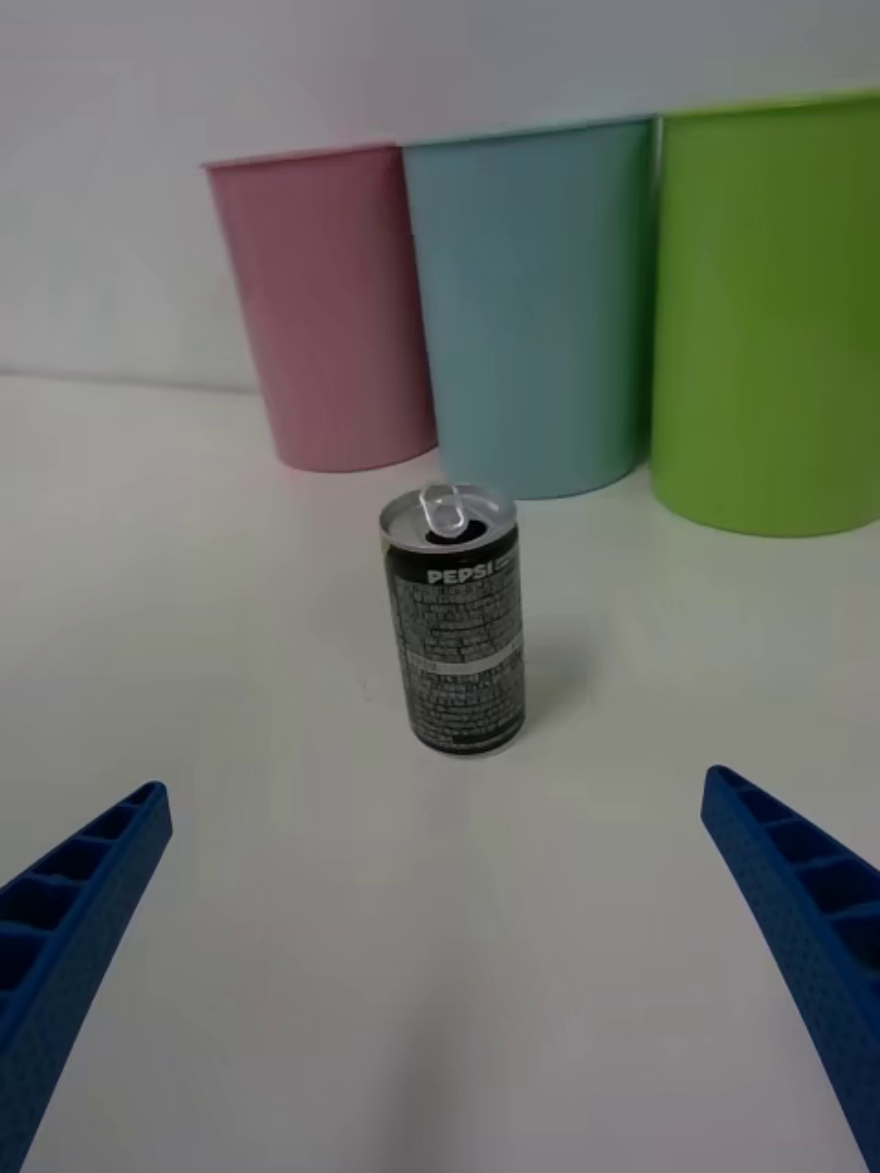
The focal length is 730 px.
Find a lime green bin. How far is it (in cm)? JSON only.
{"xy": [770, 312], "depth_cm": 36.7}
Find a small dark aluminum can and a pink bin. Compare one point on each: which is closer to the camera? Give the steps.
Small dark aluminum can: at (455, 618), depth ≈ 26.4 cm
Pink bin: at (327, 306), depth ≈ 50.9 cm
Depths: 26.4 < 50.9
Closer: small dark aluminum can
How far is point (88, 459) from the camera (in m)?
0.675
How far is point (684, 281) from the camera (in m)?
0.394
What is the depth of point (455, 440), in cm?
51.7
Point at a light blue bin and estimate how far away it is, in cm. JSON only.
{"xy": [532, 305], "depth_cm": 43.3}
